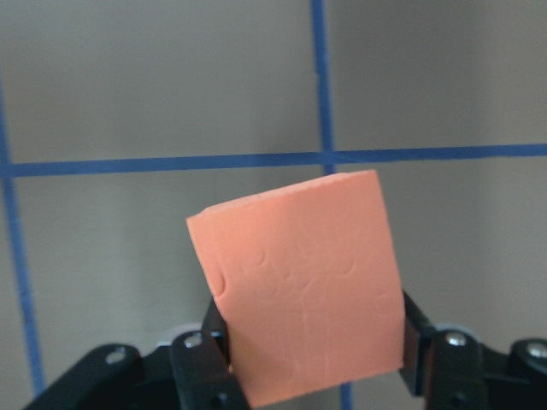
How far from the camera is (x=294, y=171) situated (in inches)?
11.92

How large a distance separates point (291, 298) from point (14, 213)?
0.848ft

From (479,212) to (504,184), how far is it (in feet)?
0.098

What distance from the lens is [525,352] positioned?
0.101 metres

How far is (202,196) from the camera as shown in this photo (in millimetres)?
299

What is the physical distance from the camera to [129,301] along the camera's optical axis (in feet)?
0.991

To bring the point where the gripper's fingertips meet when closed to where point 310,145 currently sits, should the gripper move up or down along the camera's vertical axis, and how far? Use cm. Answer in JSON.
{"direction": "up", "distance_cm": 8.2}

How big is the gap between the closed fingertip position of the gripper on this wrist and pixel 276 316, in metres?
0.038

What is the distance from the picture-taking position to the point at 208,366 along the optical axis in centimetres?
9.7

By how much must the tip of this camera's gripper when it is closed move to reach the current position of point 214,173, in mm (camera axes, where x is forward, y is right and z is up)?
(139, -61, 61)

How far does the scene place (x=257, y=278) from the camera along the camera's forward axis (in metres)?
0.123

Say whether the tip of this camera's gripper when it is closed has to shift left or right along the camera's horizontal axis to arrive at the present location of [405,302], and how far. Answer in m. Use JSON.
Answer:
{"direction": "right", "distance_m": 0.030}

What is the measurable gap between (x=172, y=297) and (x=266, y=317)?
200mm

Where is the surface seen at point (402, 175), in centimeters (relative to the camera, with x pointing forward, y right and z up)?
(31.0, 9.5, 2.2)

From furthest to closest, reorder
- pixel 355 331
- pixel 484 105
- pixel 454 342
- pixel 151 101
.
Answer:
pixel 484 105
pixel 151 101
pixel 355 331
pixel 454 342

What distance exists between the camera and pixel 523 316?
329 mm

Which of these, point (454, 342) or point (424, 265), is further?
point (424, 265)

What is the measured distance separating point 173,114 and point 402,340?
0.750ft

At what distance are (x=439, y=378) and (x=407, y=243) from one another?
238 mm

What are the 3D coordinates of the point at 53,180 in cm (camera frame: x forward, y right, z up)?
(28.9, -16.5, 1.7)

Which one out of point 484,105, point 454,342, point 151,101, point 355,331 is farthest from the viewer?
point 484,105

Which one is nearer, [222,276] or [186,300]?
[222,276]

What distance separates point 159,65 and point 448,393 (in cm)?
27.7

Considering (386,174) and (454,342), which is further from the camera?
(386,174)

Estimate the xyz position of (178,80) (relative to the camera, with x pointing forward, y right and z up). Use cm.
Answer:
(28.9, -7.4, 8.9)

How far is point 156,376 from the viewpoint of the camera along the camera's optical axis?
101 mm

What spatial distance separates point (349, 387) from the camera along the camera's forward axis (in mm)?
323
